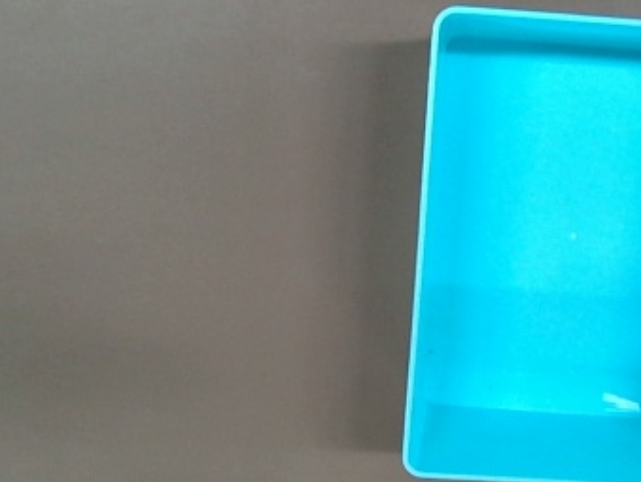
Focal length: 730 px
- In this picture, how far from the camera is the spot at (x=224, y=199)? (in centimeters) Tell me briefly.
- Somewhere near 58.6 centimeters.
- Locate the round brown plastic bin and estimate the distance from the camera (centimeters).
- This image doesn't seem to have a round brown plastic bin in it.
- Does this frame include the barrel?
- No.
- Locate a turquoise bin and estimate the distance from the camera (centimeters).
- (x=458, y=259), 57.0 centimeters
